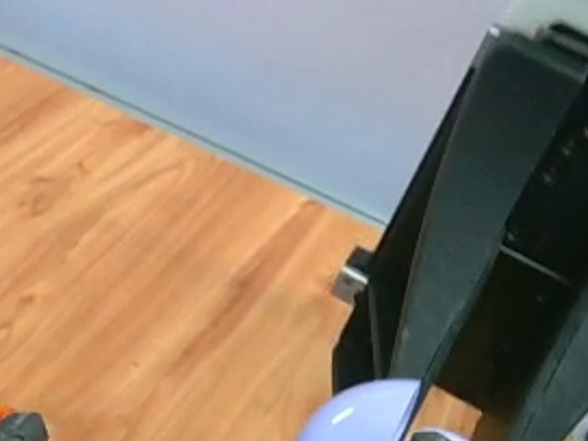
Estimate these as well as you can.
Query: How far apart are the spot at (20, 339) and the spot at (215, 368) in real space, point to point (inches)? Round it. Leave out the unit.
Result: 5
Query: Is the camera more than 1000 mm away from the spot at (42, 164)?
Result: No.
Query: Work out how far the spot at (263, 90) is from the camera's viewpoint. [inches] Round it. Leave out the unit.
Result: 33
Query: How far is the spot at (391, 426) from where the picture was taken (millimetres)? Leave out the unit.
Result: 156
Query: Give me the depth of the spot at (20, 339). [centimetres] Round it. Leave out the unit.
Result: 52
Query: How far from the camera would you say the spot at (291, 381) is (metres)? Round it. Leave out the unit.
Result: 0.56
